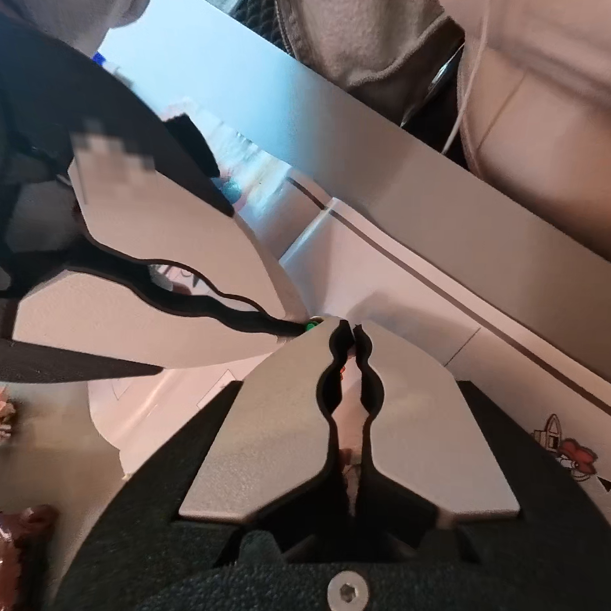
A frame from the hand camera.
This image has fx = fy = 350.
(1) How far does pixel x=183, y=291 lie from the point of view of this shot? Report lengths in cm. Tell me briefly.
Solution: Looking through the camera, pixel x=183, y=291 is about 20.6 centimetres away.
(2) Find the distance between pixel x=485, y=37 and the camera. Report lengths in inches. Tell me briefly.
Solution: Measured from the camera, pixel x=485, y=37 is 5.9 inches away.
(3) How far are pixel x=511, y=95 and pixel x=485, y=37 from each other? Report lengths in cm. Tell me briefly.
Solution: The actual distance between pixel x=511, y=95 and pixel x=485, y=37 is close to 5.2 centimetres.
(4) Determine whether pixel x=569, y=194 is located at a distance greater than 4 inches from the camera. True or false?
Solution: true
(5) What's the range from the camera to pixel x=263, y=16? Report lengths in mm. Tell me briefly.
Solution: The z-distance from the camera to pixel x=263, y=16 is 351 millimetres.
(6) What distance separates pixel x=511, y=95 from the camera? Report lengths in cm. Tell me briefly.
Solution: Looking through the camera, pixel x=511, y=95 is about 18.9 centimetres away.
